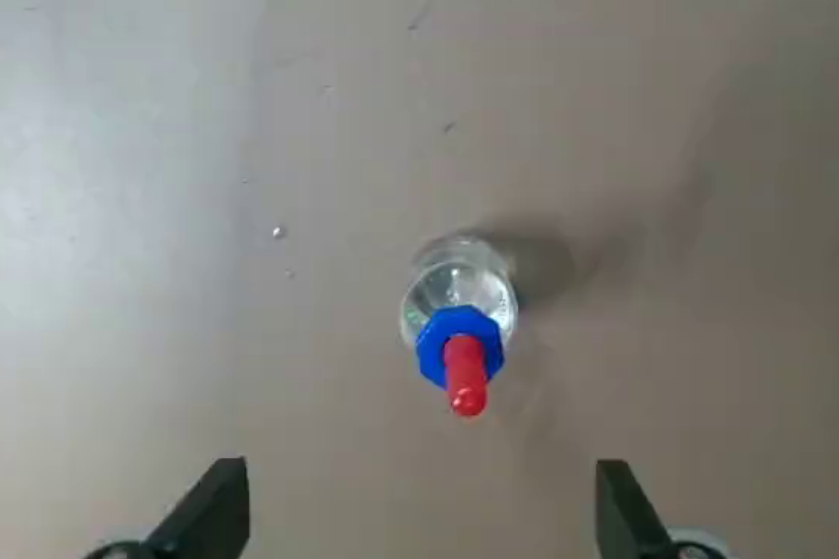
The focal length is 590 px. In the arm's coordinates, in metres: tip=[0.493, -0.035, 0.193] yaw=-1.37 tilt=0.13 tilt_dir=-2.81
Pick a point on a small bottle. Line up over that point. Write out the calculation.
Small bottle: at (459, 313)
Where the gripper would land: (434, 346)
Offset right in the picture ≈ 0.010 m
Offset up in the picture ≈ 0.012 m
Picture right, in the arm's axes = (cos(yaw), sin(yaw)) = (cos(-1.37), sin(-1.37)) = (0.199, -0.980)
Picture up, in the arm's axes = (-sin(yaw), cos(yaw)) = (0.980, 0.199)
Move = offset right * picture right + offset up * picture up = 0.010 * (0.199, -0.980) + 0.012 * (0.980, 0.199) = (0.014, -0.007) m
Target = tip + move = (0.493, -0.035) + (0.014, -0.007) = (0.507, -0.042) m
Distance to move = sqrt(0.014^2 + (-0.007)^2) = 0.016 m
Lined up before the move (within 0.02 m)? 0.016 < 0.02, so yes
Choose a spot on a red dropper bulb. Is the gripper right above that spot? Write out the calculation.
Red dropper bulb: at (465, 364)
Where the gripper would land: (434, 346)
Offset right in the picture ≈ 0.011 m
Offset up in the picture ≈ 0.001 m
Picture right, in the arm's axes = (cos(yaw), sin(yaw)) = (cos(-1.37), sin(-1.37)) = (0.199, -0.980)
Picture up, in the arm's axes = (-sin(yaw), cos(yaw)) = (0.980, 0.199)
Move = offset right * picture right + offset up * picture up = 0.011 * (0.199, -0.980) + 0.001 * (0.980, 0.199) = (0.003, -0.011) m
Target = tip + move = (0.493, -0.035) + (0.003, -0.011) = (0.496, -0.046) m
Distance to move = sqrt(0.003^2 + (-0.011)^2) = 0.011 m
Lined up (within 0.02 m)? 0.011 < 0.02, so yes
